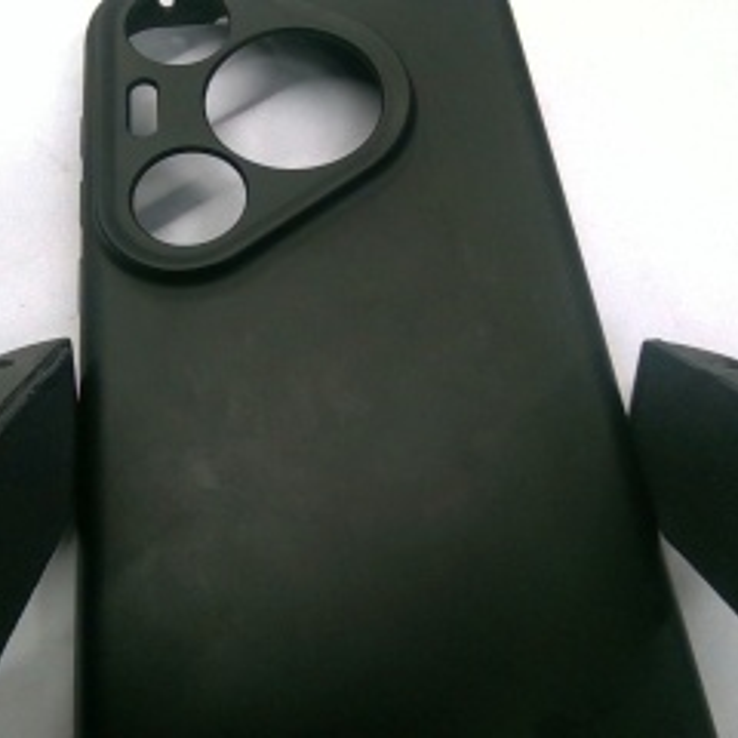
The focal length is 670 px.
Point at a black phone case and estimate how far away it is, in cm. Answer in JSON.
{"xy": [370, 564], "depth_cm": 7.9}
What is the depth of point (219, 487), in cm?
8.3
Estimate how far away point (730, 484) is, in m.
0.07
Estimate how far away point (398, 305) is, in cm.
10.0
